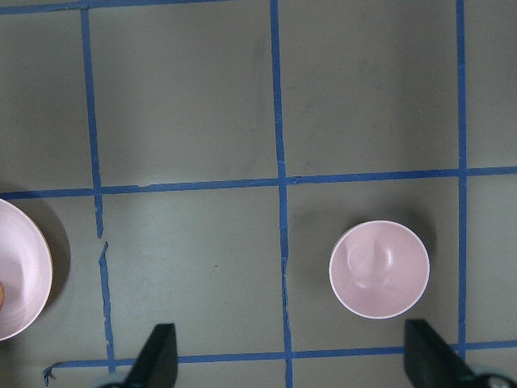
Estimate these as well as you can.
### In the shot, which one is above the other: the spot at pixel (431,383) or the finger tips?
The finger tips.

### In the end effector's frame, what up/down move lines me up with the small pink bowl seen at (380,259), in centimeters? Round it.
6 down

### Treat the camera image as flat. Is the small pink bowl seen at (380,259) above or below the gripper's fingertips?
Above.

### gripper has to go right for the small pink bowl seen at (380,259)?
Yes.

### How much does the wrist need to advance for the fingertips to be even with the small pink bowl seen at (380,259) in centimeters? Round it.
34

